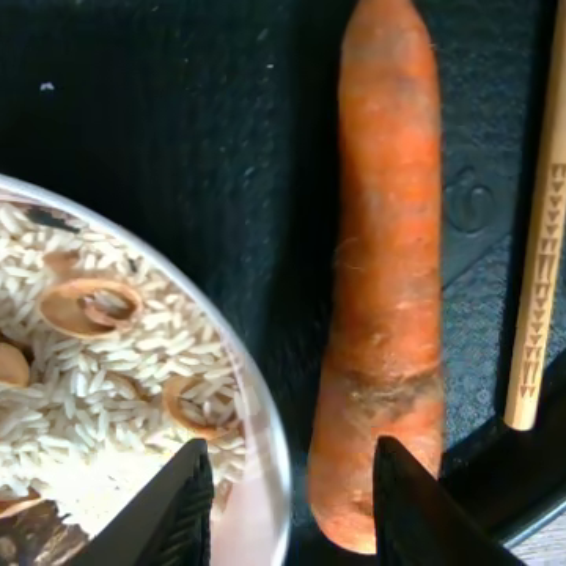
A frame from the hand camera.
On a mirror-reversed display of this view, which side of the orange carrot at (382, 268) would the wooden chopstick at (551, 220) show up on, right or left? -> Left.
Wedging a spacer between the wooden chopstick at (551, 220) and the orange carrot at (382, 268), should it be placed just right or left of the orange carrot at (382, 268) in the image? -> Right.
